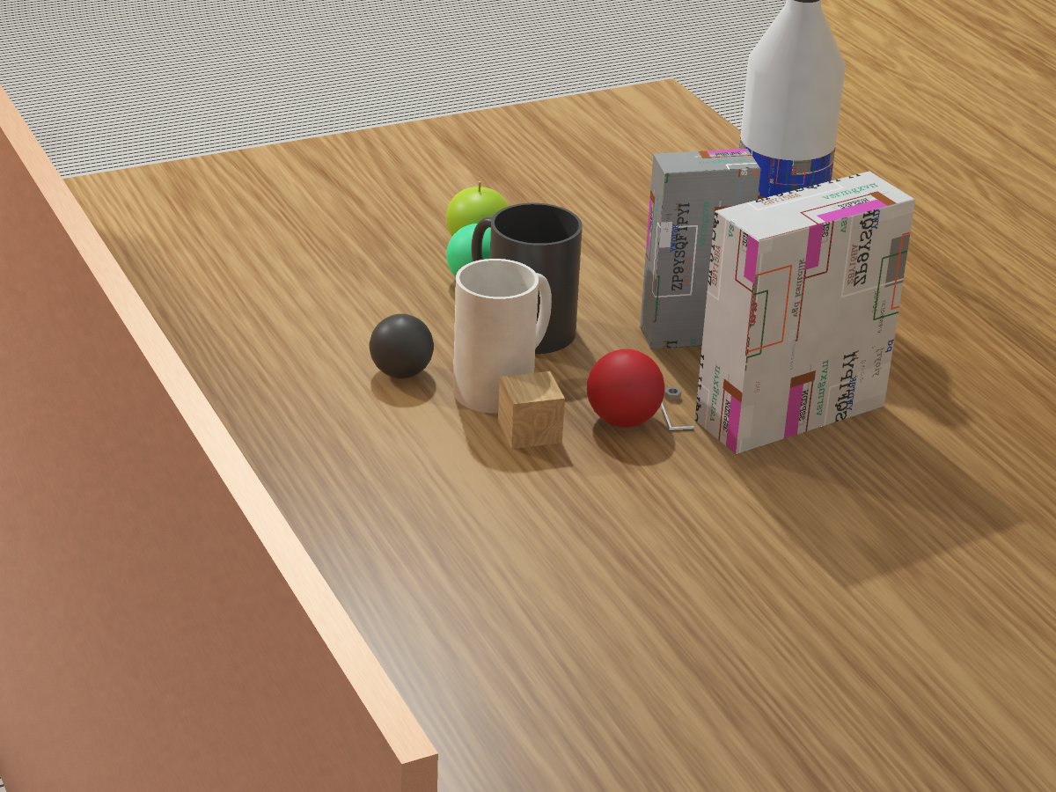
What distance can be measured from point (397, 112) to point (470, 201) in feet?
6.602

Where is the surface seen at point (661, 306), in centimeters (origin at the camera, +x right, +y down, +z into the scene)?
(12.0, -8.1, 193.2)

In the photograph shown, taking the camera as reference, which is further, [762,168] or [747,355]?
[762,168]

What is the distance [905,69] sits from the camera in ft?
7.744

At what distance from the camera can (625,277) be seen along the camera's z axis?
2068 mm

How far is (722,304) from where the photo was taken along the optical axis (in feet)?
5.810

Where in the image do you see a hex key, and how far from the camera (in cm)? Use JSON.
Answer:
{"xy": [669, 423], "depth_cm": 184.4}

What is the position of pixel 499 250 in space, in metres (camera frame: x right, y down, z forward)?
(-0.025, -0.129, 1.901)

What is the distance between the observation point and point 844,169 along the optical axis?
8.246ft

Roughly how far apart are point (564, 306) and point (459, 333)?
135 millimetres

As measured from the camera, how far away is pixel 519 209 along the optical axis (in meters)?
1.946

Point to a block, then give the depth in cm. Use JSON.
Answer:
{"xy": [531, 409], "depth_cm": 179.0}

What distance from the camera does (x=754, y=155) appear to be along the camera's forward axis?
1.960 m

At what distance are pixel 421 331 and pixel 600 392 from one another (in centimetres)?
17.4

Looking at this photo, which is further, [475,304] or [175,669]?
[475,304]

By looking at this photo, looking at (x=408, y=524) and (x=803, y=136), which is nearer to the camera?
(x=408, y=524)

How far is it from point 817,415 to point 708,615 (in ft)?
0.951

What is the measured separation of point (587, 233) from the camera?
2.142 metres

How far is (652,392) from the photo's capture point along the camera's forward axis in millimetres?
1807
